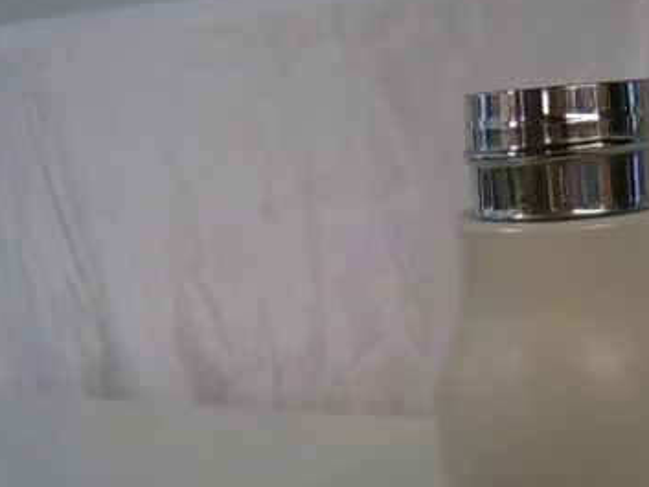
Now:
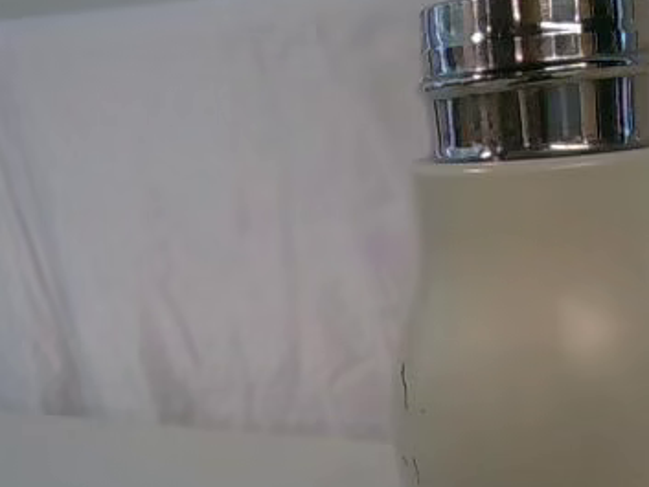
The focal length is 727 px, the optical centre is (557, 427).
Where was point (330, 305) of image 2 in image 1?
[352, 288]
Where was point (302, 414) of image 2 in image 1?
[328, 392]
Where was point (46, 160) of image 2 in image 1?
[80, 154]
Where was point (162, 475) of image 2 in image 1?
[199, 452]
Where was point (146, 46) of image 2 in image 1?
[170, 42]
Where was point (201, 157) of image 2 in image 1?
[225, 147]
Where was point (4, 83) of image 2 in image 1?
[39, 81]
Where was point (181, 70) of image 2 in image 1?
[204, 64]
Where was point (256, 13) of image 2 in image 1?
[274, 7]
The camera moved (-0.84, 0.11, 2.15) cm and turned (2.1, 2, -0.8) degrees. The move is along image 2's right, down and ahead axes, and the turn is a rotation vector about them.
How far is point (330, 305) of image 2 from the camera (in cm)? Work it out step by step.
Same point in image 1: (352, 288)
Lens distortion: small
Without the rotation = (352, 288) rotated by (-2.1, -2, 0.8) degrees = (328, 311)
Parallax in y = 311 - 305 = 6 px, too small to triangulate
Depth ≈ 56.4 cm
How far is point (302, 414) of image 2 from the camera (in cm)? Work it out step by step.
Same point in image 1: (328, 392)
Lens distortion: small
Without the rotation = (328, 392) rotated by (-2.1, -2, 0.8) degrees = (300, 415)
Parallax in x = 300 - 302 = -2 px, too small to triangulate
Depth ≈ 61.3 cm
